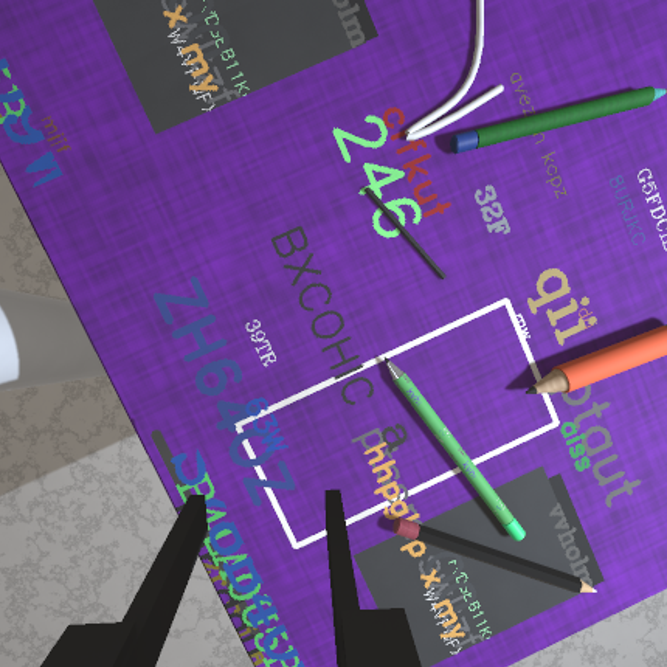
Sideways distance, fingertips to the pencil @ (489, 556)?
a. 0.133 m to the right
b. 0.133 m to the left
a

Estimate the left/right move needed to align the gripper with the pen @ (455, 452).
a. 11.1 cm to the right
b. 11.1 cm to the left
a

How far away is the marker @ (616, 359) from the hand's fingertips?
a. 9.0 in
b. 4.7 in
a

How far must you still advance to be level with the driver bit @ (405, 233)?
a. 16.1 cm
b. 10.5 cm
b

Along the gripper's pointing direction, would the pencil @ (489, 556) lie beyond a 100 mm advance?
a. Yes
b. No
b

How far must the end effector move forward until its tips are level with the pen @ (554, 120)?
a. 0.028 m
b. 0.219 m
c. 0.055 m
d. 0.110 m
d

